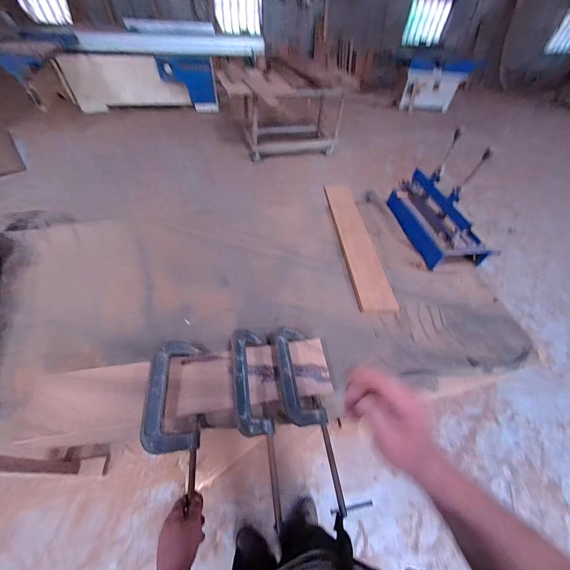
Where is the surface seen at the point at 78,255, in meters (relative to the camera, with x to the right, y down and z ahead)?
(-0.703, -0.099, 0.841)

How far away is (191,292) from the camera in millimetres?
778

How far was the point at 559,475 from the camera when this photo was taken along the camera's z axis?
119.2 centimetres

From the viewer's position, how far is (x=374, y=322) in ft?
2.46

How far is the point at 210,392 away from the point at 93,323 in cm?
41.0

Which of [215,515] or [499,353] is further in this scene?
[215,515]

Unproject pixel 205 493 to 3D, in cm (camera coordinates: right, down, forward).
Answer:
(-33.5, 87.8, 103.7)

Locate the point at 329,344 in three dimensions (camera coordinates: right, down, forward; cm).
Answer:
(12.7, 16.9, 70.3)

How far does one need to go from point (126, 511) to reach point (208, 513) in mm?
327

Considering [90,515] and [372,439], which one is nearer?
[372,439]

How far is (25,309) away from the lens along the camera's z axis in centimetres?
71.5

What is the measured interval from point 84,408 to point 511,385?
1959 millimetres

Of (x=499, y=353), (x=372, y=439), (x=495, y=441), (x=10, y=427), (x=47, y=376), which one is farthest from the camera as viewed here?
(x=495, y=441)

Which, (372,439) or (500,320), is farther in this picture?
(500,320)

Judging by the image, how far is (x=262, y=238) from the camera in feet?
3.04

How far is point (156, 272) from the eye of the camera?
2.650ft

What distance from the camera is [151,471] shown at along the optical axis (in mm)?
1068

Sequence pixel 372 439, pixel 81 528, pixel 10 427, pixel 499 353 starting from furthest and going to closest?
pixel 81 528, pixel 499 353, pixel 10 427, pixel 372 439

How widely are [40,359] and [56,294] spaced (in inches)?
9.12

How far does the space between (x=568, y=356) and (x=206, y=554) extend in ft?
7.47

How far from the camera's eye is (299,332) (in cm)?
70.2

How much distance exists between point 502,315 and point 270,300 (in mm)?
761
